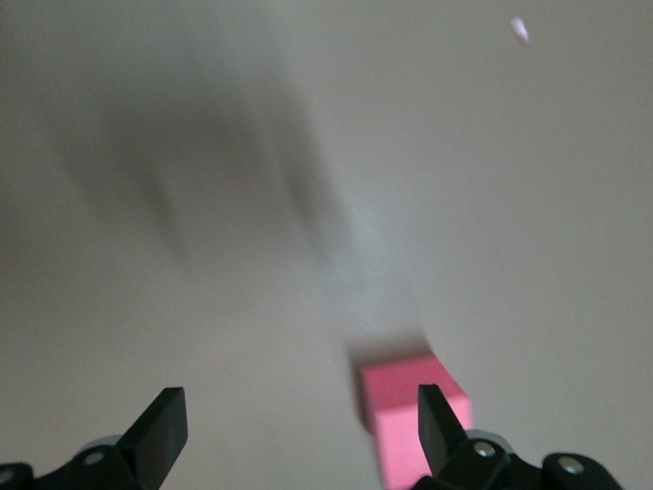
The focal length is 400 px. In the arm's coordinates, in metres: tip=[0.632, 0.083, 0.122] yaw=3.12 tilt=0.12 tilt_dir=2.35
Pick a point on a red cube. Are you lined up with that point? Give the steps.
Red cube: at (403, 412)
Where the gripper would land: (297, 294)
Error right in the image: about 0.065 m
Error up in the image: about -0.064 m
Image right, in the arm's axes = (cos(yaw), sin(yaw)) = (cos(3.12), sin(3.12)) = (-1.000, 0.022)
Image up, in the arm's axes = (-sin(yaw), cos(yaw)) = (-0.022, -1.000)
Move = error right * image right + error up * image up = 0.065 * (-1.000, 0.022) + (-0.064) * (-0.022, -1.000) = (-0.064, 0.065) m
Goal = tip + move = (0.632, 0.083) + (-0.064, 0.065) = (0.568, 0.148) m
Length of the move = sqrt((-0.064)^2 + 0.065^2) = 0.091 m
Lined up (within 0.02 m)? 0.091 >= 0.02, so no
